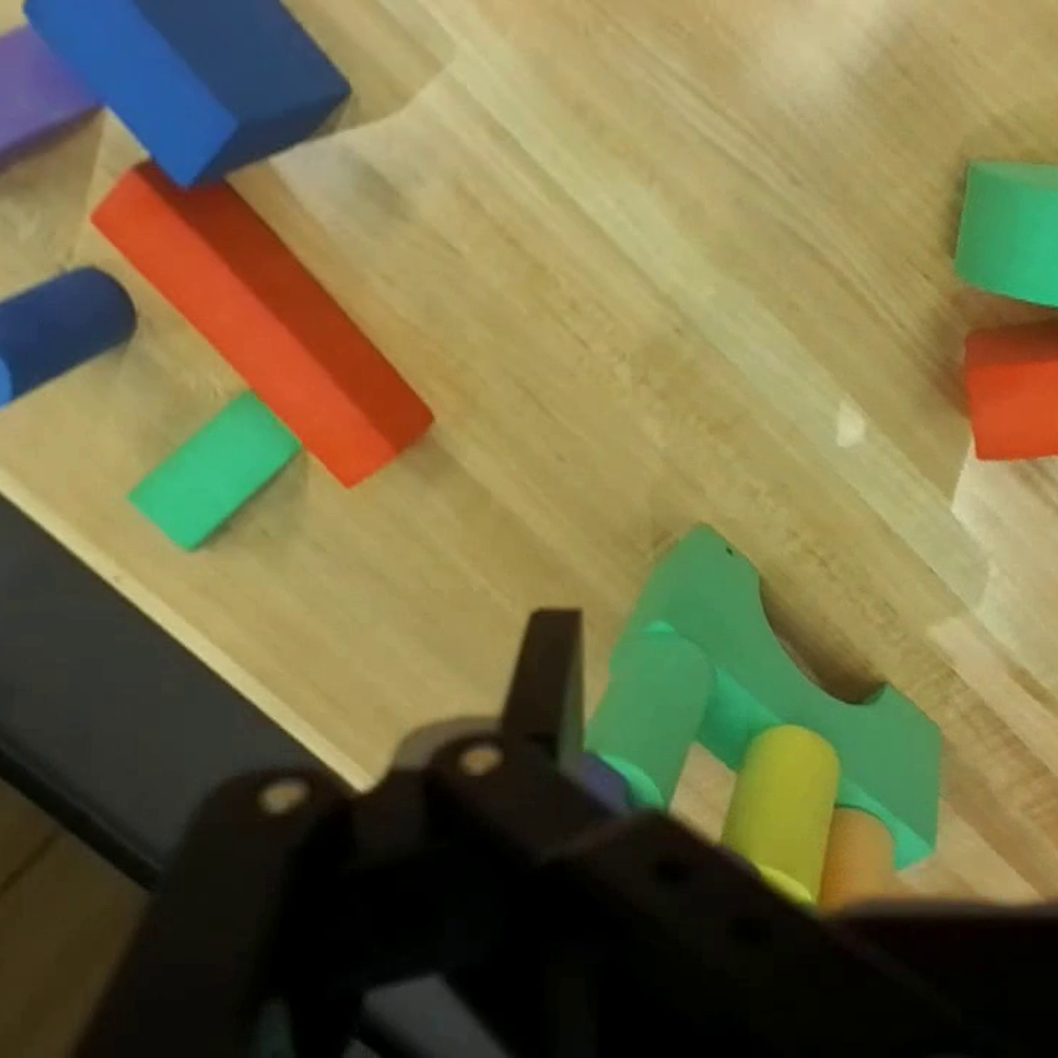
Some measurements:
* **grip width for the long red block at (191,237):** 5.0 cm
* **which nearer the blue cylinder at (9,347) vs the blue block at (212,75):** the blue block
